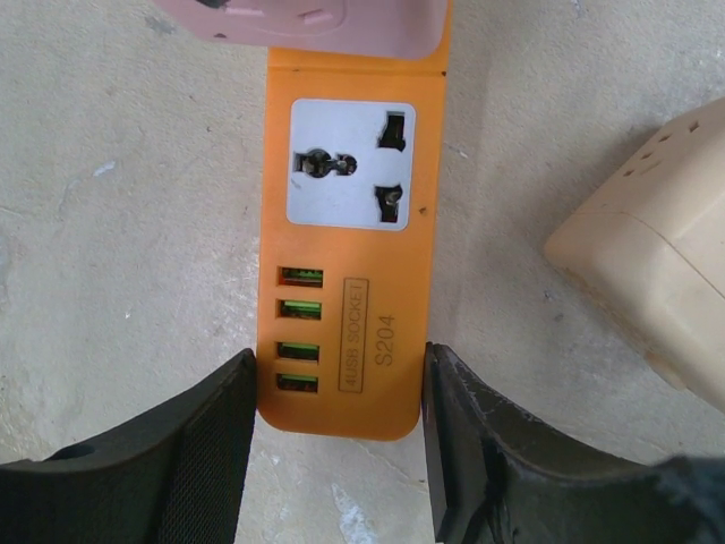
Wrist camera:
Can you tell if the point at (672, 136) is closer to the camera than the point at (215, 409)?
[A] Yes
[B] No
[B]
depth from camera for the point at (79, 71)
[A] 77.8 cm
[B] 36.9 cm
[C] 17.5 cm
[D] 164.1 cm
[C]
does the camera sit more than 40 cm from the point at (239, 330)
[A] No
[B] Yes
[A]
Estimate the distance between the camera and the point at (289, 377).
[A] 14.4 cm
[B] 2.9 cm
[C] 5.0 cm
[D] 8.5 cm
[A]
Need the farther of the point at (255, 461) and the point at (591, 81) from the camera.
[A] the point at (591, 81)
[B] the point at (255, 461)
[B]
